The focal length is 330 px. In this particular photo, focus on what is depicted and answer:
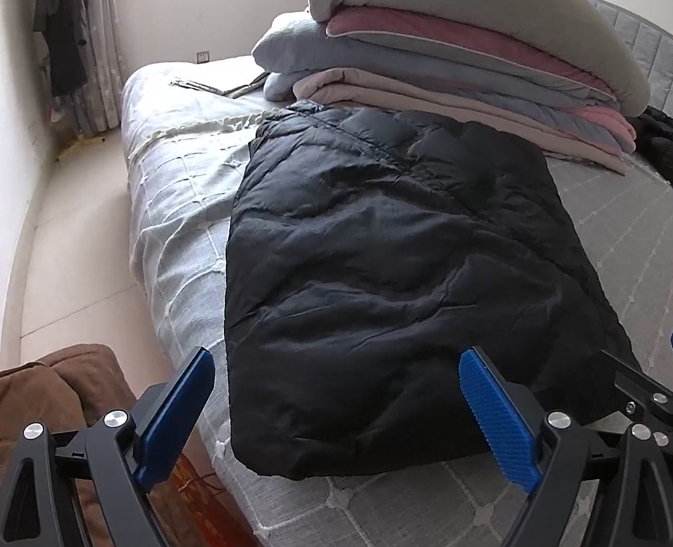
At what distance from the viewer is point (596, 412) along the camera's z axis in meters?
0.13

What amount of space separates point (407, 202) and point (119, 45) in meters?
2.01

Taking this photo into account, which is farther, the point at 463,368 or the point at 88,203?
the point at 88,203

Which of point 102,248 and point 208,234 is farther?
point 102,248

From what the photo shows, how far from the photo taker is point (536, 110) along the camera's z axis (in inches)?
21.13

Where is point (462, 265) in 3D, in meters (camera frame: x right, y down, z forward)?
(0.067, -0.004, 0.168)

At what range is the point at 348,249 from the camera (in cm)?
17.1

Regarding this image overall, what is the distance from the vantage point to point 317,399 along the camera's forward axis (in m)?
0.13

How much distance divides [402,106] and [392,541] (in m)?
0.59

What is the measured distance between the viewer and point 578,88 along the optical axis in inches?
19.24

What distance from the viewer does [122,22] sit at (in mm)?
1133

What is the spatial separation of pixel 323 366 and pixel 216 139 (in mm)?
454

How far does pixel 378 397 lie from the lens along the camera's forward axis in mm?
132

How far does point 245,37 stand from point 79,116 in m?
1.15

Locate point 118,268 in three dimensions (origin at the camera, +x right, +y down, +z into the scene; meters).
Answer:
(-0.643, -0.009, 0.830)

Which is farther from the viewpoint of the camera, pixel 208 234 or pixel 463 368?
pixel 208 234

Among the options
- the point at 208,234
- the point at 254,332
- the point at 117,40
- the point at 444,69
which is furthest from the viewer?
the point at 117,40

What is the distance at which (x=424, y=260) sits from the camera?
16.7 cm

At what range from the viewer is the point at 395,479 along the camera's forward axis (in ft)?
0.57

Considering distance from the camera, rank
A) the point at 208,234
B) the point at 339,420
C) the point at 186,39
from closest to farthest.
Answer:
1. the point at 339,420
2. the point at 208,234
3. the point at 186,39

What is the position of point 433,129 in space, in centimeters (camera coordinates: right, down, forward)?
(8.4, -12.3, 25.9)

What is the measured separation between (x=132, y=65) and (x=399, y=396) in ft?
6.95

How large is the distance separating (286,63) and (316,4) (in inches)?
5.60
